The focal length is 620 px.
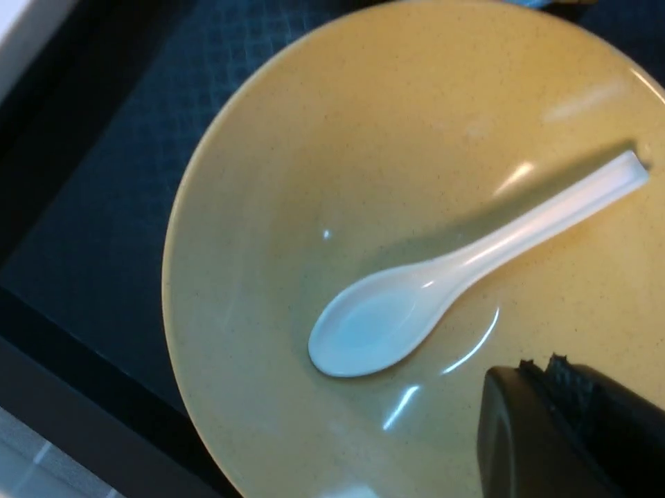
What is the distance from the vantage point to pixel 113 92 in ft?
1.008

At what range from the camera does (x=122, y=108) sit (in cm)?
30.6

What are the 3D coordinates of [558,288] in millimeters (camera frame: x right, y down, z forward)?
(98, 17, 278)

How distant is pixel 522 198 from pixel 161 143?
0.172m

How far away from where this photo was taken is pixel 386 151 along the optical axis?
277 millimetres

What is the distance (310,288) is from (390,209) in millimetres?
51

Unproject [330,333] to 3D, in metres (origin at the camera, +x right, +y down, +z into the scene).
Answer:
(-0.001, 0.037, 0.274)

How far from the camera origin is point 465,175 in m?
0.281

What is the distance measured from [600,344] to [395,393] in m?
0.088

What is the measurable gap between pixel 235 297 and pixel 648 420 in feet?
0.595

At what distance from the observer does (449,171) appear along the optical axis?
0.281m

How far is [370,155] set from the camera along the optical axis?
0.276 meters

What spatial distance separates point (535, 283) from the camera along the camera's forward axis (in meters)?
0.283

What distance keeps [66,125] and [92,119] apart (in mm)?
13

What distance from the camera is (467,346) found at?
28.6 centimetres

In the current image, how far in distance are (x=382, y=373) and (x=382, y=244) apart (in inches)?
2.27

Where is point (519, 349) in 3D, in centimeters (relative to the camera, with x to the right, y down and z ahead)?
(8.2, 4.5, 28.0)

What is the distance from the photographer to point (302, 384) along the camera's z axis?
0.872 ft
